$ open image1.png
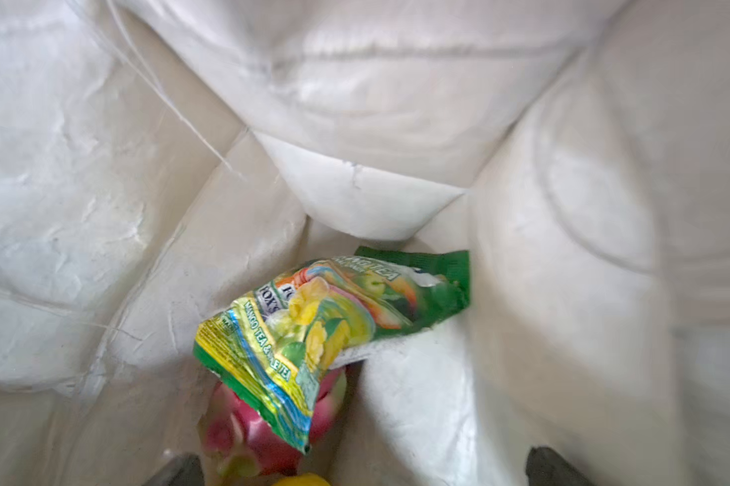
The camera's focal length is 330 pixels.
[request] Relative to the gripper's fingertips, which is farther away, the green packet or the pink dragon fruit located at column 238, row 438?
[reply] pink dragon fruit
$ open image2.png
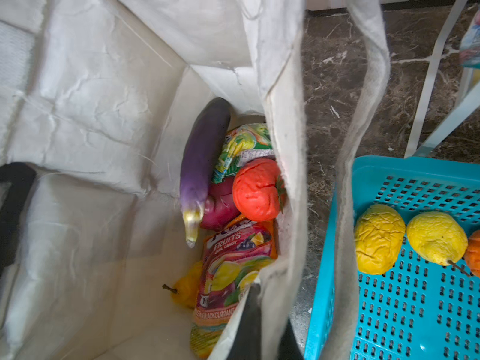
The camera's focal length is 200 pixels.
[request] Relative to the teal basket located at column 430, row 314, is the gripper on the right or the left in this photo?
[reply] left
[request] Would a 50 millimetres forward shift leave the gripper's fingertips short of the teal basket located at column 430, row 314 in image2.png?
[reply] yes
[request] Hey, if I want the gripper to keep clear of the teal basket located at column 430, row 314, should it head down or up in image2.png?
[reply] up
